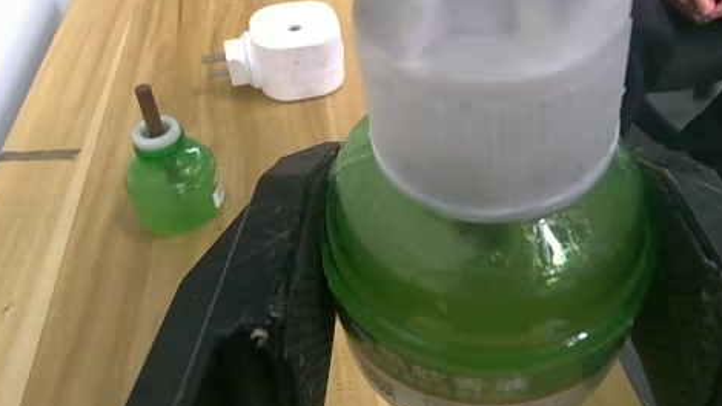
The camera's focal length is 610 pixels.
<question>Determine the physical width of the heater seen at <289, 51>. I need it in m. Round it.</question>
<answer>roughly 0.07 m</answer>
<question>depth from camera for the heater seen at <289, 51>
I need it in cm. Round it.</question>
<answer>Around 36 cm.</answer>
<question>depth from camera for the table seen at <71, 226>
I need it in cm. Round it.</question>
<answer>It's roughly 30 cm from the lens.</answer>
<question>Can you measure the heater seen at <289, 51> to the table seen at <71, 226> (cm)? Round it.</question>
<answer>They're about 15 cm apart.</answer>
